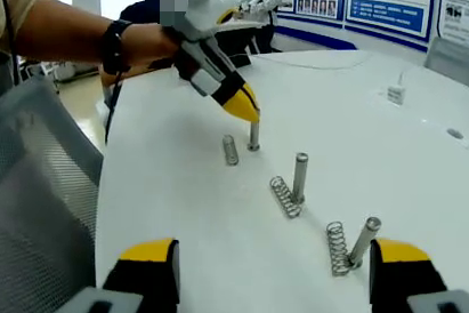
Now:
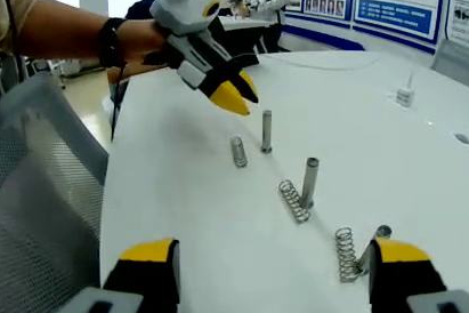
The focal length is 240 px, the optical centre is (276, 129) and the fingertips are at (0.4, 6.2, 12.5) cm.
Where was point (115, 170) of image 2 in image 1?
[110, 170]
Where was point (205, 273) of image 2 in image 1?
[200, 269]
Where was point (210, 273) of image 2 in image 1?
[205, 269]
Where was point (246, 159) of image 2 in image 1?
[238, 157]
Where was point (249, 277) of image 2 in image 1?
[242, 272]
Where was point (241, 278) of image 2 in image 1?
[234, 273]
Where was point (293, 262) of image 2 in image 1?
[286, 256]
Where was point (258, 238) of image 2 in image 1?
[250, 233]
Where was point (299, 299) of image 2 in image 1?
[292, 294]
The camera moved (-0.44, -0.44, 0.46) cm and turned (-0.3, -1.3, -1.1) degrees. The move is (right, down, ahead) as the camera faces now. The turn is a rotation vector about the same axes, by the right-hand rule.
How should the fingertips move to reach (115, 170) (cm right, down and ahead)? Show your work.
In image 1: (110, 170)
Lens distortion: too large to triangulate
Depth ≈ 26.4 cm
Right of the camera ≈ -21.2 cm
Down from the camera ≈ 5.4 cm
Offset = (right, down, depth) - fingertips = (-21.2, 5.4, 26.4) - (0.4, 6.2, 12.5) = (-21.6, -0.8, 13.9) cm
Between the fingers? no
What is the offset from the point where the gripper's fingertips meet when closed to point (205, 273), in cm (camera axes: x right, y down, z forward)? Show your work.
In image 1: (200, 269)
Lens distortion: too large to triangulate
Depth ≈ 16.6 cm
Right of the camera ≈ -5.8 cm
Down from the camera ≈ 11.8 cm
Offset = (right, down, depth) - fingertips = (-5.8, 11.8, 16.6) - (0.4, 6.2, 12.5) = (-6.2, 5.6, 4.1) cm
Between the fingers? no
